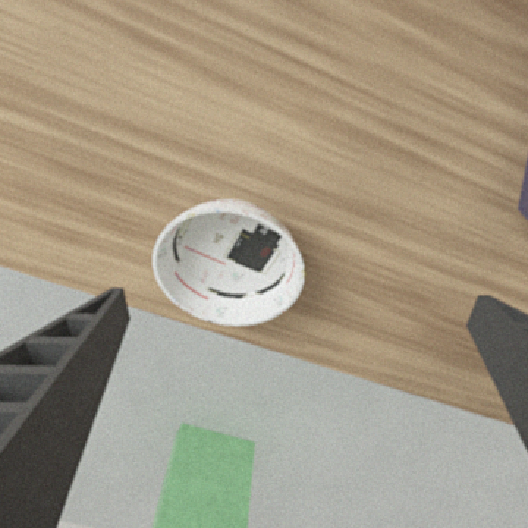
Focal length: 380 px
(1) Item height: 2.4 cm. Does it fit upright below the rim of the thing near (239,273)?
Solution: nope
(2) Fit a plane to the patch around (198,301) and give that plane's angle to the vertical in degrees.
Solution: about 18°
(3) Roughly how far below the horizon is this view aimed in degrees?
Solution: about 51°
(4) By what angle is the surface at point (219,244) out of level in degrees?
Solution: about 0°
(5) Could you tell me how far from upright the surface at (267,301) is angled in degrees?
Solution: about 20°
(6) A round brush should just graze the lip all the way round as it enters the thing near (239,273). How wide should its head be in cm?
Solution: about 6.2 cm
